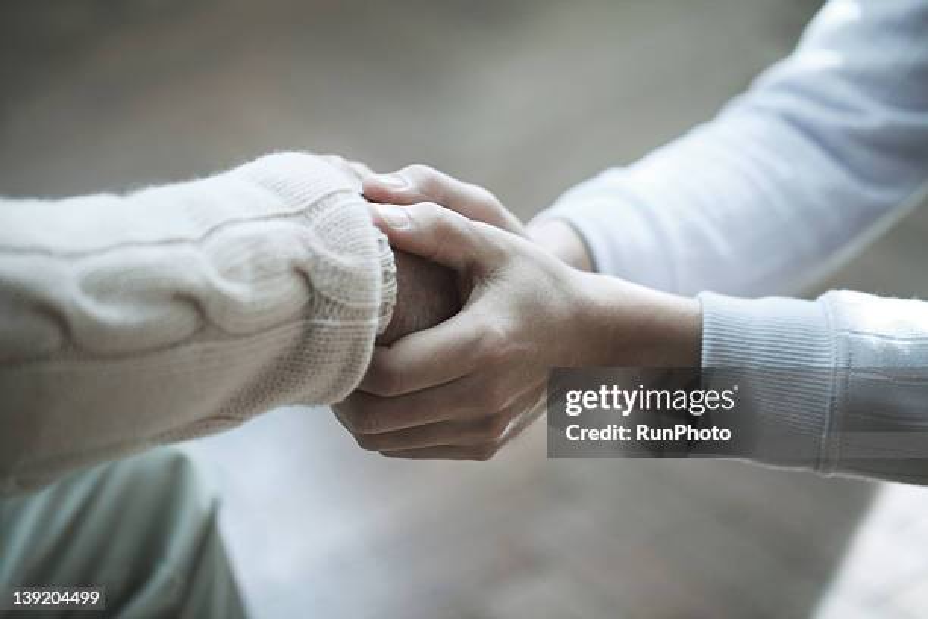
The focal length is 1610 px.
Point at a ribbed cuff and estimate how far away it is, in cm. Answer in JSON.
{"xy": [774, 372], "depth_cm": 78.4}
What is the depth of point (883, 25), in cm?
91.5
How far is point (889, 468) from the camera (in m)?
0.782
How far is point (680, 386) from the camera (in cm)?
80.9
